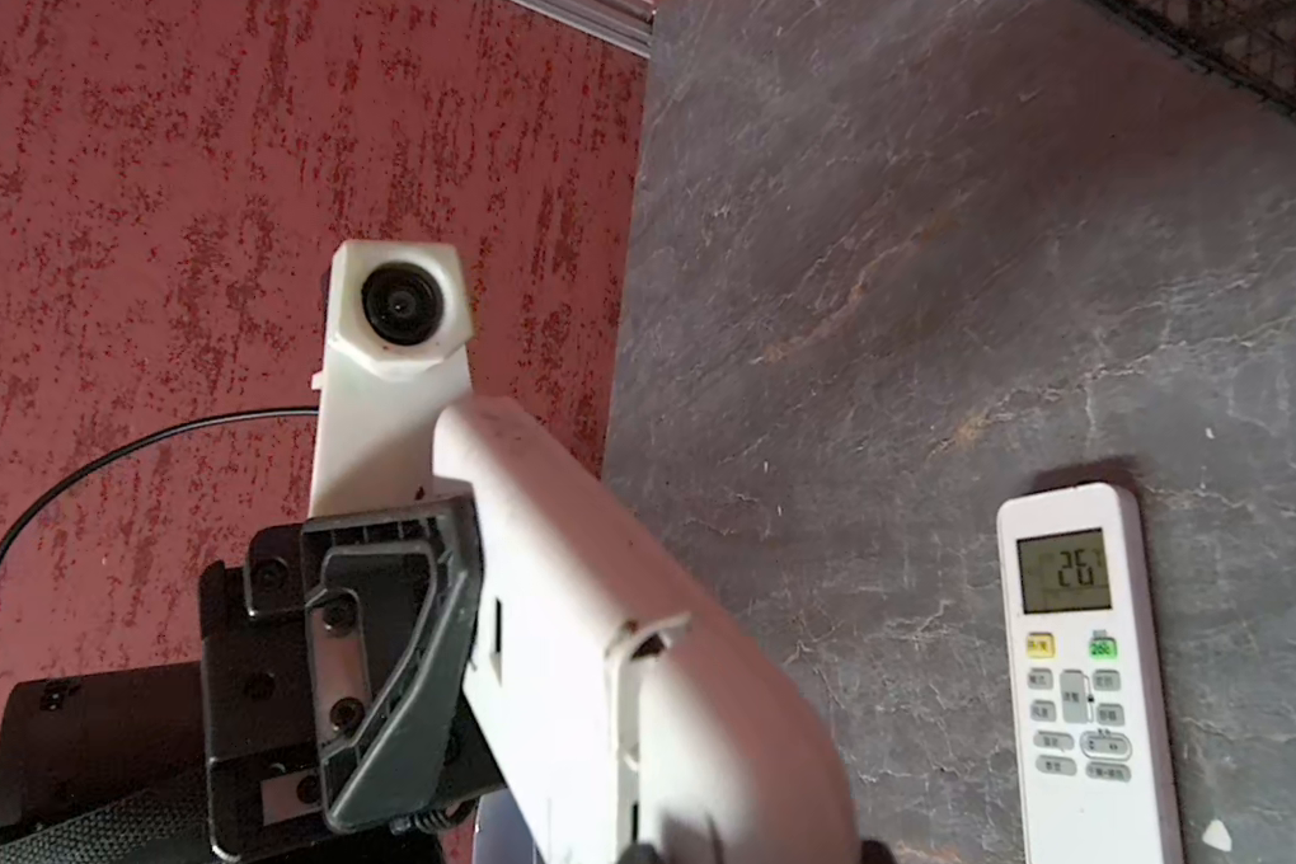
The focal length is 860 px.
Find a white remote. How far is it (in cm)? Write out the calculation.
Location: (1102, 827)
Endpoints: (1013, 711), (1162, 693)
Size in pixels = √((1162 - 1013)² + (711 - 693)²) = 150 px
Actual size ≈ 5.4 cm
Distance from the camera = focal length · actual size / size in pixels = 860 · 5.4 / 150 = 31.0 cm
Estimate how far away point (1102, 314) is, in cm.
33.5
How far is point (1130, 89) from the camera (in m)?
0.340
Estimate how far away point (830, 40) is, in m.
0.519
